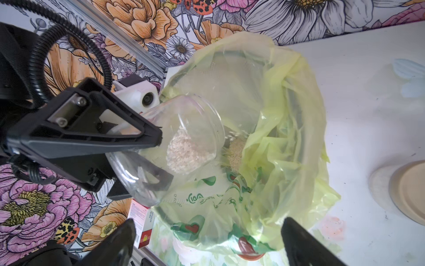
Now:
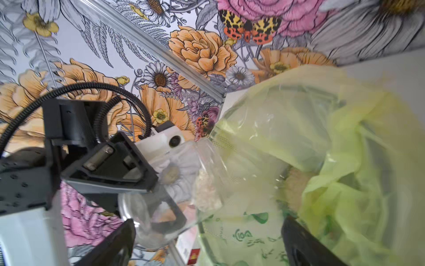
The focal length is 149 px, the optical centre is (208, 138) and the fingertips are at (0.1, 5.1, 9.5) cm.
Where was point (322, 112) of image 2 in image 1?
[257, 75]
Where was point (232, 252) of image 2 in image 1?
[187, 211]
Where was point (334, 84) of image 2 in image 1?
[266, 48]
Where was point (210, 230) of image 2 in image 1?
[165, 199]
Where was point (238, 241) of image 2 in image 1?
[192, 203]
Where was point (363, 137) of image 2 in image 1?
[286, 90]
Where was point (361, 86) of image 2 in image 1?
[284, 50]
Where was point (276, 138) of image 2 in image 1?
[221, 105]
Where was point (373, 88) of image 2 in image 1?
[292, 51]
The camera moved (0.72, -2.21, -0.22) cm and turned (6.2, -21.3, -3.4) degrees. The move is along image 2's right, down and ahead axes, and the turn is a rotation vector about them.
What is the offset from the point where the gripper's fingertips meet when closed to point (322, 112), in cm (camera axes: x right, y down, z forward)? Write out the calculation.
In image 1: (257, 75)
Lens distortion: small, but non-square pixels can throw off triangulation
Estimated depth ≈ 15.2 cm
Right of the camera = (x - centre x) × depth / focal length = (322 - 208) × 15.2 / 149 = 11.6 cm
Down from the camera = (y - centre y) × depth / focal length = (112 - 138) × 15.2 / 149 = -2.7 cm
From the fingertips = (right, down, depth) - fingertips = (11.6, -2.7, 15.2) - (0.1, 5.1, 9.5) = (11.5, -7.8, 5.7) cm
Would the fingertips close on that exact spot? no
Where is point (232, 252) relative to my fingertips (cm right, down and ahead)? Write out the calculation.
In image 1: (187, 211)
Lens distortion: small, but non-square pixels can throw off triangulation
Estimated depth ≈ 18.7 cm
Right of the camera ≈ 3.0 cm
Down from the camera ≈ 13.2 cm
From the fingertips = (right, down, depth) - fingertips = (3.0, 13.2, 18.7) - (0.1, 5.1, 9.5) = (2.9, 8.1, 9.2) cm
Would the fingertips close on that exact spot? no
